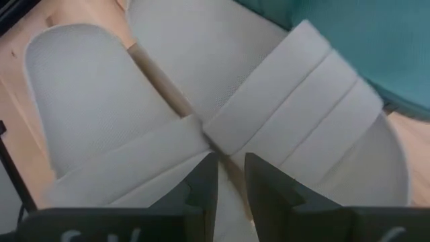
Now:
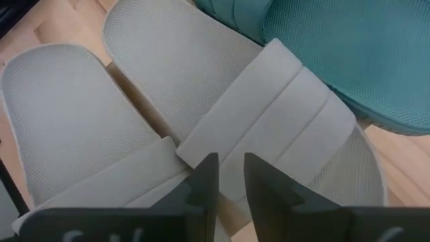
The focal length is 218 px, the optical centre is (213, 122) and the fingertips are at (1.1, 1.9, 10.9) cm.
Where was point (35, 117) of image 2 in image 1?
[56, 93]
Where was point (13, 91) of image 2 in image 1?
[35, 68]
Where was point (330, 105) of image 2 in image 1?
[356, 90]
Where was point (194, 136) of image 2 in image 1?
[217, 118]
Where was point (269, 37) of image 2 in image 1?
[297, 20]
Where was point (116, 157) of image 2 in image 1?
[136, 135]
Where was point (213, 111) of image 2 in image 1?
[238, 94]
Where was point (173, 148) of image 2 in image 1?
[196, 126]
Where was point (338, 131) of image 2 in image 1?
[361, 117]
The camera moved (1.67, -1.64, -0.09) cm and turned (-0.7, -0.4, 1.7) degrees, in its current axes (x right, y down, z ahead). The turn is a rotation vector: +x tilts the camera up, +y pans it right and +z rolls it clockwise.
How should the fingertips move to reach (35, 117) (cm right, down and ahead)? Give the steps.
Match in image 1: (56, 93)
Lens distortion: small
Without the rotation = (56, 93) rotated by (0.7, 0.4, -1.7) degrees = (57, 95)
Parallax in x = 57 - 35 = 22 px
Pixels from centre = 57 - 213 = -156 px
Depth = (focal length * move right - pixels from centre * move ahead) / parallax = (218 * 1.67 - (-156) * (-0.09)) / 22 = (364.06 - 14.04) / 22 = 350.02 / 22 = 15.9 cm
Right of the camera: about -13.2 cm
Down from the camera: about -0.4 cm
Offset = (right, down, depth) - fingertips = (-13.2, -0.4, 15.9) - (1.1, 1.9, 10.9) = (-14.3, -2.3, 5.0) cm
Would the fingertips close on that exact spot? no
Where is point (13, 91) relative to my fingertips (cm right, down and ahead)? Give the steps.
Match in image 1: (35, 68)
Lens distortion: small
Without the rotation = (35, 68) rotated by (0.7, 0.4, -1.7) degrees = (35, 71)
Parallax in x = 35 - 13 = 22 px
Pixels from centre = 35 - 213 = -178 px
Depth = (focal length * move right - pixels from centre * move ahead) / parallax = (218 * 1.67 - (-178) * (-0.09)) / 22 = (364.06 - 16.02) / 22 = 348.04 / 22 = 15.8 cm
Right of the camera: about -14.7 cm
Down from the camera: about -2.3 cm
Offset = (right, down, depth) - fingertips = (-14.7, -2.3, 15.8) - (1.1, 1.9, 10.9) = (-15.8, -4.2, 4.9) cm
Would the fingertips close on that exact spot? no
